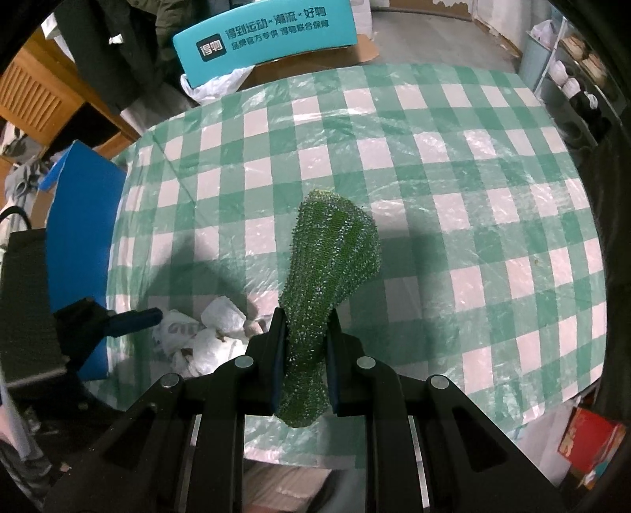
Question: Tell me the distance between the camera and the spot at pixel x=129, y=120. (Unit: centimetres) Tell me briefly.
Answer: 52.8 cm, roughly.

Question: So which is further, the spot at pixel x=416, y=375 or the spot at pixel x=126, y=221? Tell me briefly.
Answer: The spot at pixel x=126, y=221, I'd say.

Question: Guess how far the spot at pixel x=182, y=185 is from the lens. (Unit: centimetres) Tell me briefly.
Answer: 24.9 cm.

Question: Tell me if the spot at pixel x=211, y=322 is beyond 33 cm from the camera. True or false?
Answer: false

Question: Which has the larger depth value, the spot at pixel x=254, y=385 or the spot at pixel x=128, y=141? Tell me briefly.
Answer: The farther one is the spot at pixel x=128, y=141.

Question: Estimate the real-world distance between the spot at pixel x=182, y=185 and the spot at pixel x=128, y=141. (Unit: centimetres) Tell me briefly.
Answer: My estimate is 73.1 cm.

